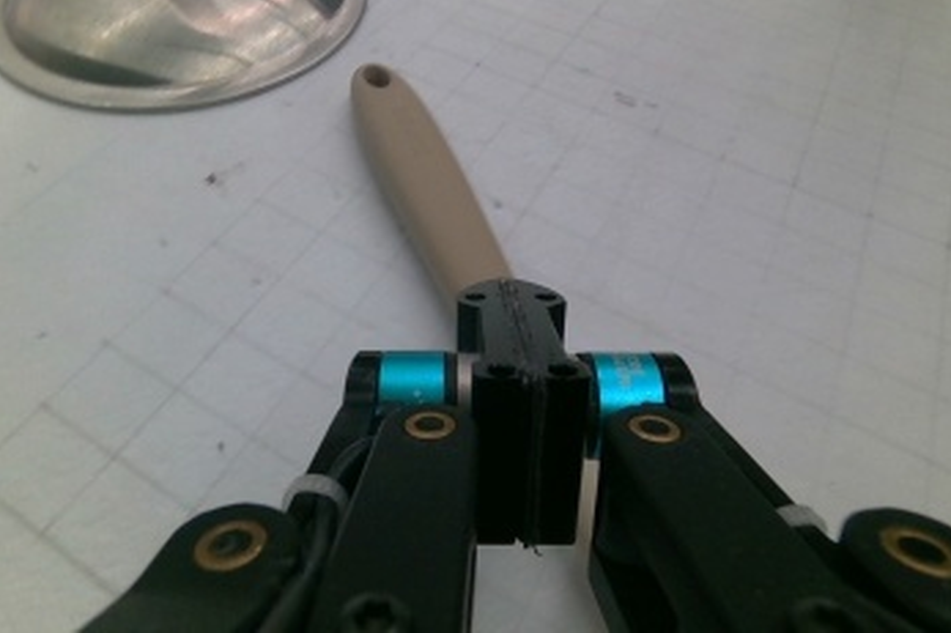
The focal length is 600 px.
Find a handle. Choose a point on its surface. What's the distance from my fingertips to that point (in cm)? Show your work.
Where the fingertips would meet: at (497, 343), depth ≈ 11.4 cm
Handle: at (412, 160), depth ≈ 17.6 cm
Ahead = object depth - fingertip depth = 17.6 - 11.4 = 6.2 cm
Right of the fingertips ≈ -2.0 cm
Down from the fingertips ≈ -5.0 cm
Distance = √(ahead² + right² + down²) = √(6.2² + (-2.0)² + (-5.0)²) = 8.2 cm
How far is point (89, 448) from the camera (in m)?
0.136
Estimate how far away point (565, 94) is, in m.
0.218
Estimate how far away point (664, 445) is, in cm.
6.5
